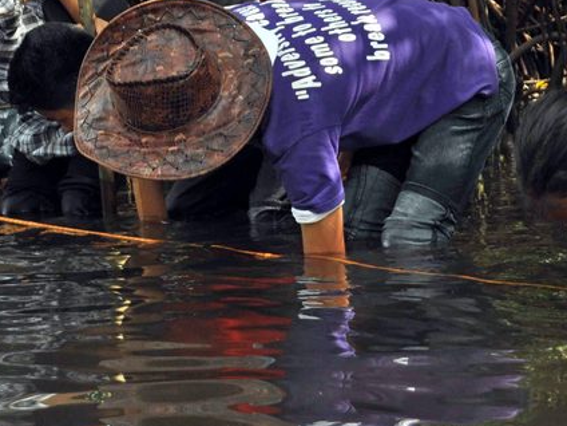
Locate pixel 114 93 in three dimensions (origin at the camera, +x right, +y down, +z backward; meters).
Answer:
(-0.33, -0.24, -2.87)

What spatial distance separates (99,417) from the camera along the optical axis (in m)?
1.91

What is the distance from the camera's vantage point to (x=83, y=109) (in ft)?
9.82

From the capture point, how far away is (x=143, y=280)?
9.85 ft

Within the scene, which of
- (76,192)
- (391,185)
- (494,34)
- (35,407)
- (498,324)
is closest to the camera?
(35,407)

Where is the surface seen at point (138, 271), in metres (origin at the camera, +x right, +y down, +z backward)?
(-0.31, 0.13, -3.13)

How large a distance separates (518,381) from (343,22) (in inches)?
46.1

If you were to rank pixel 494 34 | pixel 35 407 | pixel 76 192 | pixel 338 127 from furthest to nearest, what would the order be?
pixel 494 34 > pixel 76 192 > pixel 338 127 > pixel 35 407

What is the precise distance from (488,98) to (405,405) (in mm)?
1466

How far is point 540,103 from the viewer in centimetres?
232

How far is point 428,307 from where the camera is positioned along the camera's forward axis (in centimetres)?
260

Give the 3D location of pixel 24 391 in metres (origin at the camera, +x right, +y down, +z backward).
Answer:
(-0.37, 0.25, -2.06)

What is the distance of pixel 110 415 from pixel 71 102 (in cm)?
139

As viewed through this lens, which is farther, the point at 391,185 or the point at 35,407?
the point at 391,185

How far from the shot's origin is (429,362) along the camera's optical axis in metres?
2.17

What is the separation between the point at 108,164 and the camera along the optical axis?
2859 millimetres

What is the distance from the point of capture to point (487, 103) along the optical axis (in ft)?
10.7

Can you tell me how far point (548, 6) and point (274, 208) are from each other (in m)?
1.89

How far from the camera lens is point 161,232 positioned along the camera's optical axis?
3.74 m

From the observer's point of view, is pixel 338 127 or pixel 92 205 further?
pixel 92 205

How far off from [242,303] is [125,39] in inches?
24.5

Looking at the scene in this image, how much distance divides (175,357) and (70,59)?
1.09m

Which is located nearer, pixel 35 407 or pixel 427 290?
pixel 35 407
